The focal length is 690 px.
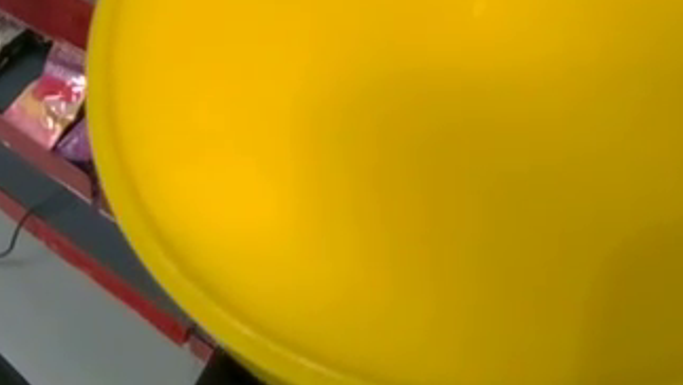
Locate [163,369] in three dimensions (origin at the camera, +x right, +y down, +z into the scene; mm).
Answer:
(-307, 306, 1256)

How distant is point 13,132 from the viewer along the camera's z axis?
0.987 metres

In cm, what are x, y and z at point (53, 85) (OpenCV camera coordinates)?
(-38.4, -14.3, 99.7)

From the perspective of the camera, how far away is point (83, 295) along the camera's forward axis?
1.357 metres

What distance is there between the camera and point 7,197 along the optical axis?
1.456 m

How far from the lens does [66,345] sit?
1.311 m

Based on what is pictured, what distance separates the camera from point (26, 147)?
988mm

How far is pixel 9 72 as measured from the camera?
1037 millimetres

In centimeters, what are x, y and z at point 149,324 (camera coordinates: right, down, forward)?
(-34.3, 23.7, 130.0)

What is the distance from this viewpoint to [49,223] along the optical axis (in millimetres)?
1397

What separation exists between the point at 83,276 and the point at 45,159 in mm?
462

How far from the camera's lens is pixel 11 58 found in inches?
41.35

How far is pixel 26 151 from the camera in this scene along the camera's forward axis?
0.992 meters
